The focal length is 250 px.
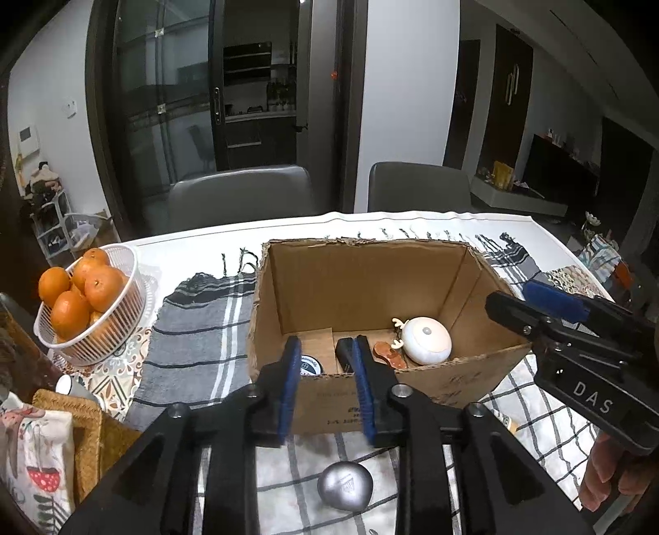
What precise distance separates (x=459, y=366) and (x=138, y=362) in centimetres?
39.3

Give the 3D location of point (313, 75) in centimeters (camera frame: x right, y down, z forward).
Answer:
(-7.7, -118.7, 111.5)

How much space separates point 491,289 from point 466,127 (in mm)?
3041

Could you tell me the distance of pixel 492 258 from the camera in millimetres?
499

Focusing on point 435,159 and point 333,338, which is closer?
point 333,338

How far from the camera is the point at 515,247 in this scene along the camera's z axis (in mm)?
533

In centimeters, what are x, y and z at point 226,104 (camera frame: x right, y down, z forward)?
(-131.3, -230.1, 254.9)

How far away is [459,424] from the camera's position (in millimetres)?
66

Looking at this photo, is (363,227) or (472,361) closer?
(472,361)

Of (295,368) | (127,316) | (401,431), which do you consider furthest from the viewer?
(127,316)

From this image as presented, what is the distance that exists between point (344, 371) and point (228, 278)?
0.257 m

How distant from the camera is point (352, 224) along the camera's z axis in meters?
0.570

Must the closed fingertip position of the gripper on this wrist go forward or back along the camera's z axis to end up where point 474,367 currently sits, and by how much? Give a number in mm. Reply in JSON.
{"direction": "forward", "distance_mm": 22}

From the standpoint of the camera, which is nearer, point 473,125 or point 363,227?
point 363,227

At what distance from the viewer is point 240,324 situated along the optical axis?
0.347 metres

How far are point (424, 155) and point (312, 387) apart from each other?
1.587 meters

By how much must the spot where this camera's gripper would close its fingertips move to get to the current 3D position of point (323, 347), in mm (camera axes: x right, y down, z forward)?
(-3, 51, 182)

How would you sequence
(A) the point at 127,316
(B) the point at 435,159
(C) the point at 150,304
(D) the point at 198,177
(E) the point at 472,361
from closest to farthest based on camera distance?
(E) the point at 472,361, (A) the point at 127,316, (C) the point at 150,304, (D) the point at 198,177, (B) the point at 435,159

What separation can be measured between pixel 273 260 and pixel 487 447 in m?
0.233

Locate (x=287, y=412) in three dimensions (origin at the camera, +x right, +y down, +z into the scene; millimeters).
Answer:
(-14, 46, 79)

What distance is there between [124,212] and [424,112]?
193.7 centimetres

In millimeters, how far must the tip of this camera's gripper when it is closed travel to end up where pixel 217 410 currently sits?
69

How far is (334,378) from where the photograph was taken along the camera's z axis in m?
0.139

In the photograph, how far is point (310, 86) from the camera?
1.163 m

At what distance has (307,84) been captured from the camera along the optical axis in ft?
3.777

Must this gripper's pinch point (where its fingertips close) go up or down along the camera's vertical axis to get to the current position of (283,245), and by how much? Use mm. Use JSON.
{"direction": "up", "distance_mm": 68}

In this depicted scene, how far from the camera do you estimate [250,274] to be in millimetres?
427
